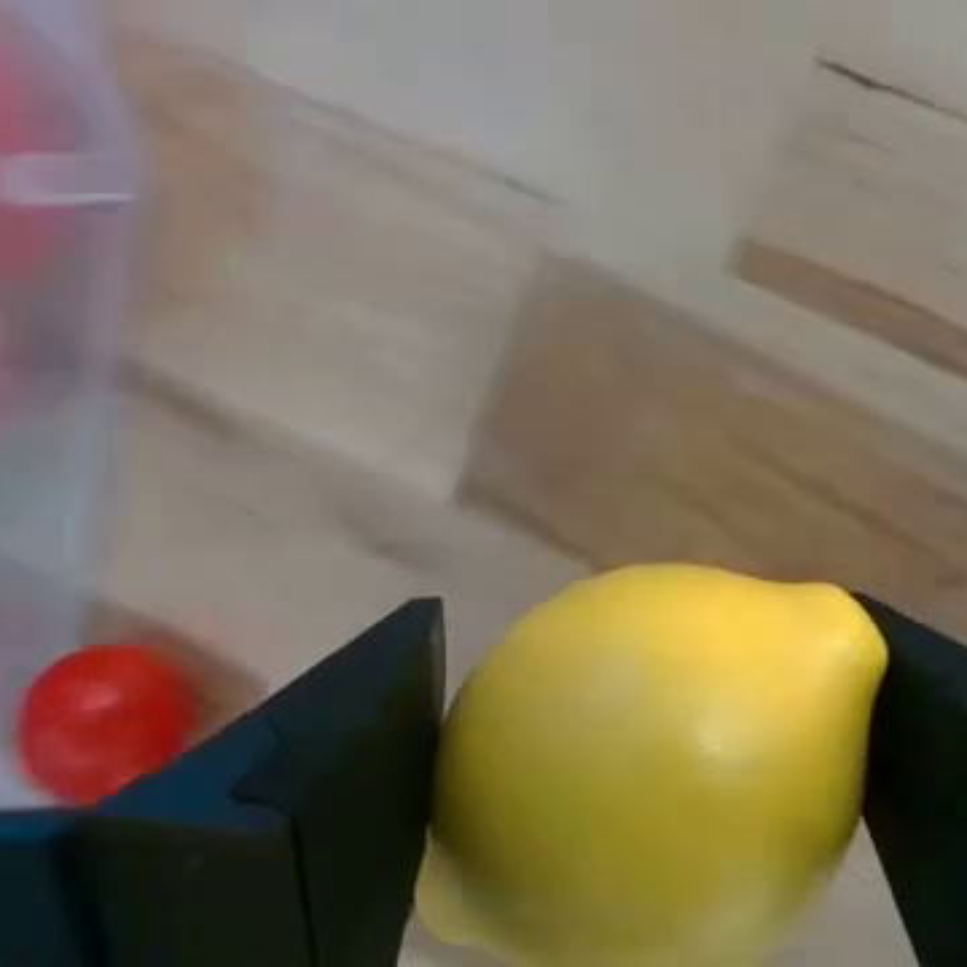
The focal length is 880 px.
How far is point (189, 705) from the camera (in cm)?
14.2
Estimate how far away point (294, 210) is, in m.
0.11
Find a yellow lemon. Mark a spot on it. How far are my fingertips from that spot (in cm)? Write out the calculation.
Where the fingertips would meet: at (645, 638), depth ≈ 10.9 cm
Yellow lemon: at (659, 734), depth ≈ 8.0 cm
Ahead = object depth - fingertip depth = 8.0 - 10.9 = -2.9 cm
Right of the fingertips ≈ -0.2 cm
Down from the fingertips ≈ 0.4 cm
Total distance = sqrt(ahead^2 + right^2 + down^2) = sqrt((-2.9)^2 + (-0.2)^2 + 0.4^2) = 2.9 cm
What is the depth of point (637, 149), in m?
0.10
